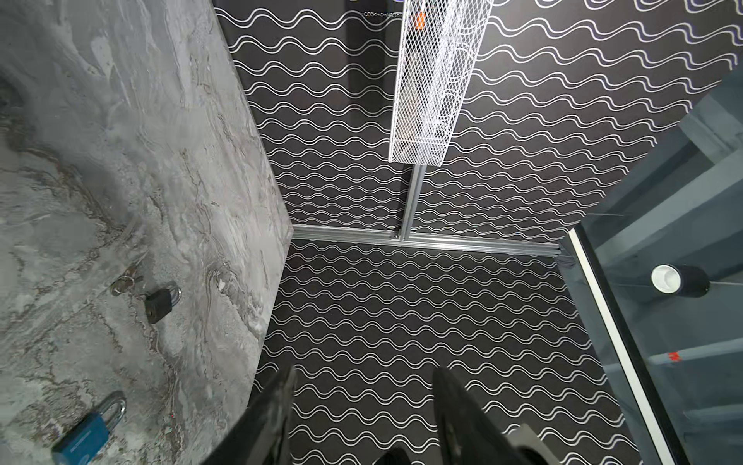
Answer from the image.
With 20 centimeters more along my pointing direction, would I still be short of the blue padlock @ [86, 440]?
no
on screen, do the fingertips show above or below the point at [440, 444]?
above
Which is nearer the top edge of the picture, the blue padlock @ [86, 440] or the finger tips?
the finger tips
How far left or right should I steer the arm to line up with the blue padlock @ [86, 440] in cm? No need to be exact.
27 to the left
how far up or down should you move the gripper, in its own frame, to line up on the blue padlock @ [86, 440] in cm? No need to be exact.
21 down
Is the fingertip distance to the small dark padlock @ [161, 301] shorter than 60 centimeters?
yes
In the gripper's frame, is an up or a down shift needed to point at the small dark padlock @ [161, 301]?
down
